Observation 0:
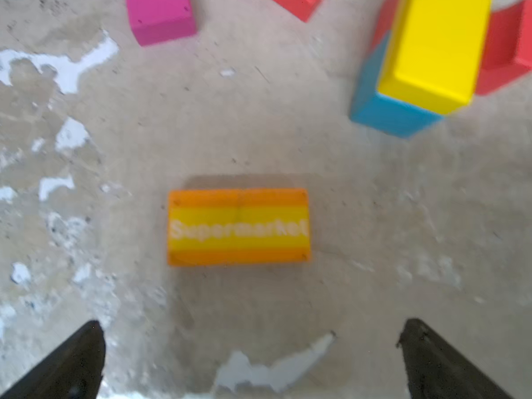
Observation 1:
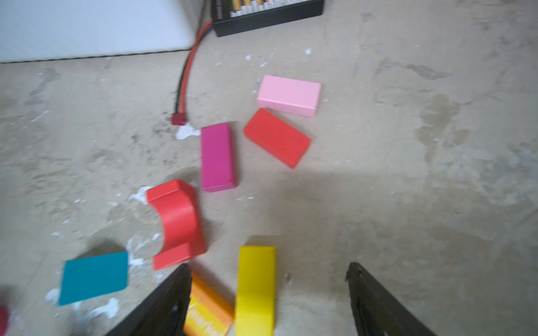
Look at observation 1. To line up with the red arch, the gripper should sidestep left.
